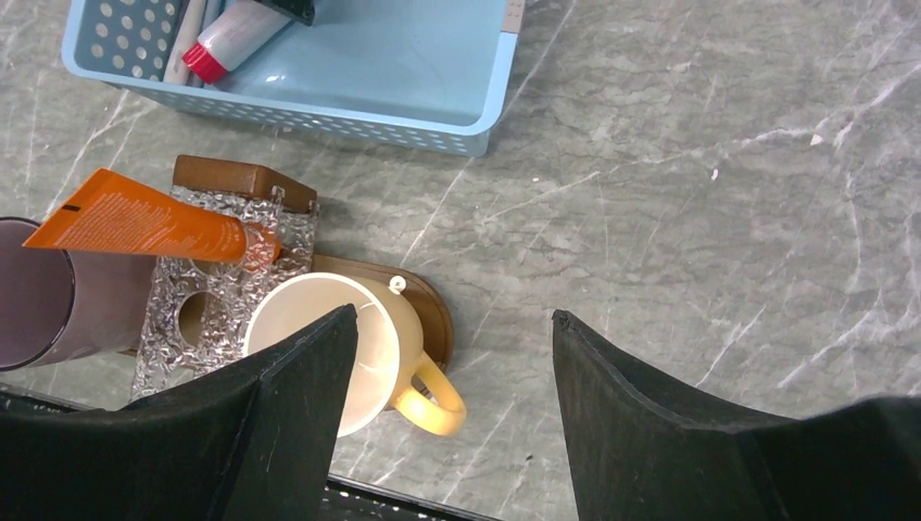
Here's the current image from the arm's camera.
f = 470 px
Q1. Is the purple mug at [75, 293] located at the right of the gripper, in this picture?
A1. nope

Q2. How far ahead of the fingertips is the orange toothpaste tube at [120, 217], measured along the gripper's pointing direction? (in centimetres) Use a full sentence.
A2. Along the gripper's pointing direction, the orange toothpaste tube at [120, 217] lies ahead of the fingertips by 7 centimetres.

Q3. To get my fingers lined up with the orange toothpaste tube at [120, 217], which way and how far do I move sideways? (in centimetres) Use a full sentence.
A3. In the left-right direction, the orange toothpaste tube at [120, 217] is displaced from the claw by 15 centimetres left.

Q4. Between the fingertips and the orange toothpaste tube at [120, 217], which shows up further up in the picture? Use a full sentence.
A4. The orange toothpaste tube at [120, 217] is further up in the picture.

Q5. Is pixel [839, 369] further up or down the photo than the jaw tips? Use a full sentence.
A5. Pixel [839, 369] is further down in the photo.

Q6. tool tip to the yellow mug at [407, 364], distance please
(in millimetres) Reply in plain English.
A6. Straight-line range from the fingertips to the yellow mug at [407, 364]: 98 millimetres.

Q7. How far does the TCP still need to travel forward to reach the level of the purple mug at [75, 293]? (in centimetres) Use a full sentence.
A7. Counting only the direction the gripper points, the purple mug at [75, 293] is ahead of the jaw tips by 7 centimetres.

